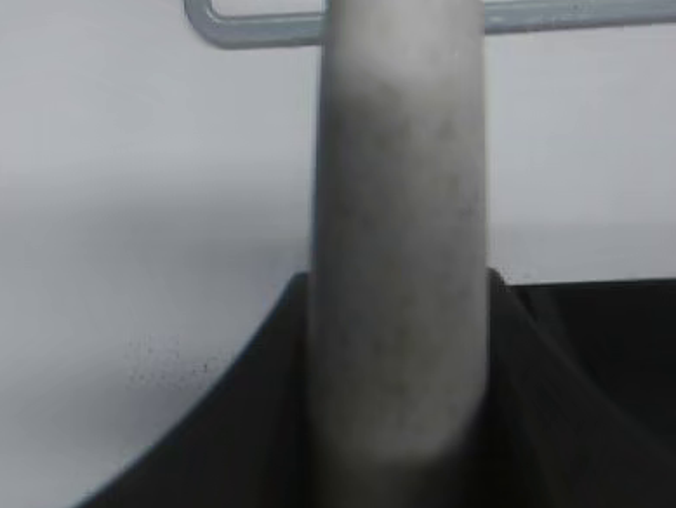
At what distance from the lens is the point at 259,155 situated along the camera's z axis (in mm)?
274

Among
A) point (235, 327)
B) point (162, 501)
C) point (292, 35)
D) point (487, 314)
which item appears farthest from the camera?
point (235, 327)

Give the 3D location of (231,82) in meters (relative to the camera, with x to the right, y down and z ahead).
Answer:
(-0.033, -0.054, 0.267)

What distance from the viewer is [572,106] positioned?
0.881 ft

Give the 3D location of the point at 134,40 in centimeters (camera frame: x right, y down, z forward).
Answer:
(-6.3, -6.6, 26.4)

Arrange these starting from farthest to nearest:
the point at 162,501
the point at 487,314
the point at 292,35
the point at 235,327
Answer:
the point at 235,327 > the point at 292,35 > the point at 487,314 > the point at 162,501

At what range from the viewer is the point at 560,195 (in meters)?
0.277

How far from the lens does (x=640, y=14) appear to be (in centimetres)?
25.5

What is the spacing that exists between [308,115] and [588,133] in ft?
0.299

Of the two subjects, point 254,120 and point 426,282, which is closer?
point 426,282

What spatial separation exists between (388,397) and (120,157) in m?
0.208

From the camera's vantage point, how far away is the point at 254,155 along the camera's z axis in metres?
0.274

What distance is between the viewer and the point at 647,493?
0.069 meters

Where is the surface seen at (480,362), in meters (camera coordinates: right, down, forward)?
(0.015, 0.011, 0.091)

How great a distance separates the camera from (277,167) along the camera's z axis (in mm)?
275

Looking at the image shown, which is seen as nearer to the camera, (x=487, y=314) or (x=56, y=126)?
(x=487, y=314)

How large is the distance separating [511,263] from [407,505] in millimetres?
206

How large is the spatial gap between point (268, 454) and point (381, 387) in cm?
1.3

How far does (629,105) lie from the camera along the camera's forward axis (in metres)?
0.268

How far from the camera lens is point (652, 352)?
11.37 inches

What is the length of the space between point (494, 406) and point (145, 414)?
0.229 meters

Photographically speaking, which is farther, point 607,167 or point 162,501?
point 607,167
